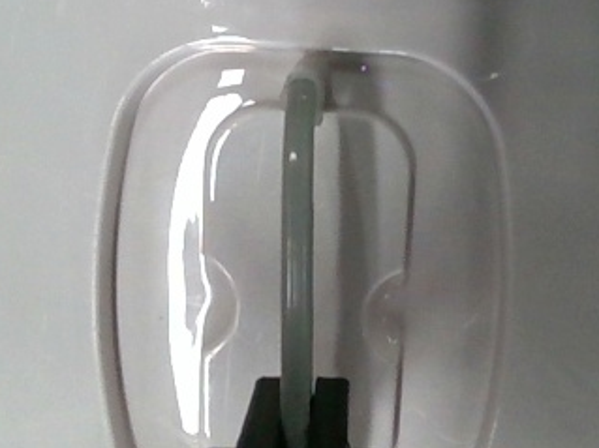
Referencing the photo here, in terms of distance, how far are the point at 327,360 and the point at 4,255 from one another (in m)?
0.10

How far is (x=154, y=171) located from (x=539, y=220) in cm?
11.2

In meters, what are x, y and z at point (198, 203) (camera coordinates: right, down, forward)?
(-0.029, -0.006, 0.215)

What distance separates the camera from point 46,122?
220 millimetres

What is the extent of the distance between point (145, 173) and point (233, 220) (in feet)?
0.10

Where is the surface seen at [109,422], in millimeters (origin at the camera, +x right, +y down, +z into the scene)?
(-58, 61, 237)

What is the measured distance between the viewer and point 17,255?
9.11 inches

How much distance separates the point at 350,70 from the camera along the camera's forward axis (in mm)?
196

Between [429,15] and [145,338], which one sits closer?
[429,15]

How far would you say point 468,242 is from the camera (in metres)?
0.20

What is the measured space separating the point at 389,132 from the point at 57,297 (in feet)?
0.38

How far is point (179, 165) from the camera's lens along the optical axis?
0.706ft

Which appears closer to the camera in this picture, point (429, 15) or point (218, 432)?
point (429, 15)

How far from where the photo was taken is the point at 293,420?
0.16 meters

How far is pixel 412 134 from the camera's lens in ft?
0.65

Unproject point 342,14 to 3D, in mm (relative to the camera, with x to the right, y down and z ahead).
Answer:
(12, -58, 196)

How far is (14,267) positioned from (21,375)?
3.6 cm

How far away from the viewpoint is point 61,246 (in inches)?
8.96

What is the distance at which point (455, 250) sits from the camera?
204 millimetres

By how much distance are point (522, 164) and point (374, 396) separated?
0.257 ft
